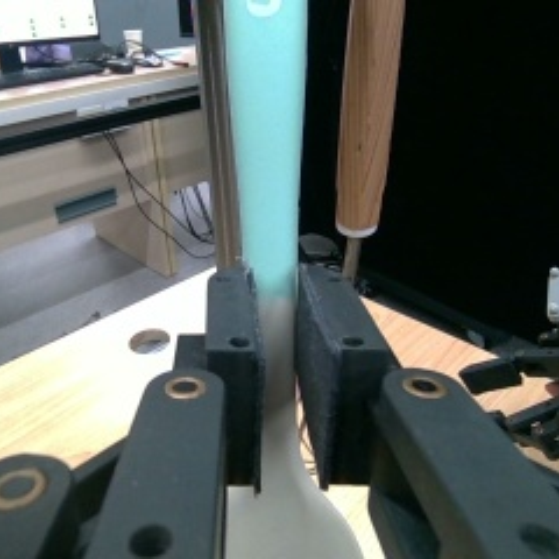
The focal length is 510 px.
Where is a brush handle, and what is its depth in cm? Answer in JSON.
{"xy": [364, 133], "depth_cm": 16.8}
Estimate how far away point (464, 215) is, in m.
1.033
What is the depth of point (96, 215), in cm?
164.8
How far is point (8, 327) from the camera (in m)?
1.708
